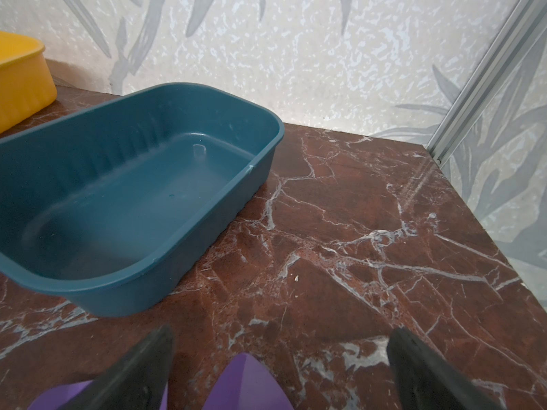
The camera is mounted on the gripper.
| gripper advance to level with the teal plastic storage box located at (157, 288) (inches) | 2.0 |
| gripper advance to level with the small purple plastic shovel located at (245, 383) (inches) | 0.8 |
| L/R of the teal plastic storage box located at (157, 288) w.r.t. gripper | left |
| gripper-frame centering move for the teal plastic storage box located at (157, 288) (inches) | 3.2 left / 1.0 down |
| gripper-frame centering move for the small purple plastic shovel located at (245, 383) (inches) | 0.8 left / 2.8 down |
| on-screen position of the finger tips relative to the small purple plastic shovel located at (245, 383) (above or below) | above |
